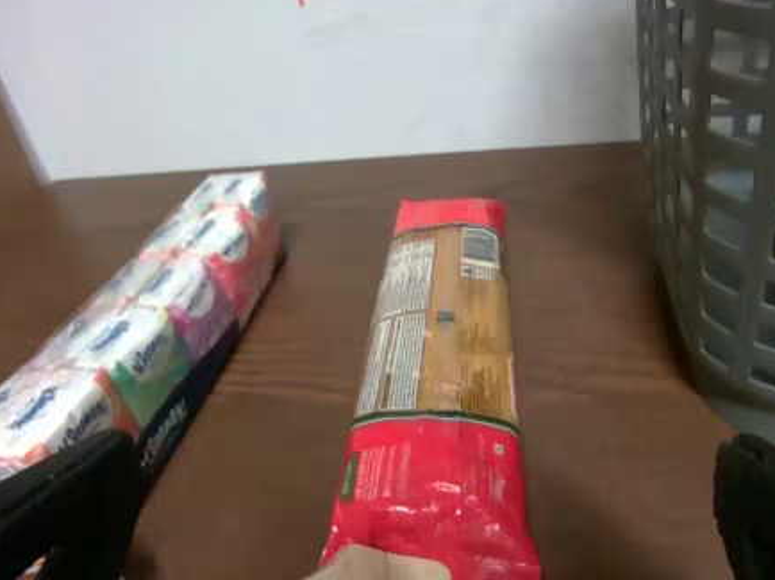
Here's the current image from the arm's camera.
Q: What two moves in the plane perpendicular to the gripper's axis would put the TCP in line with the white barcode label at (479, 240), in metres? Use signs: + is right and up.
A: (0.036, -0.100)
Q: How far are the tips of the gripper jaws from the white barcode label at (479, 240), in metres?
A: 0.329
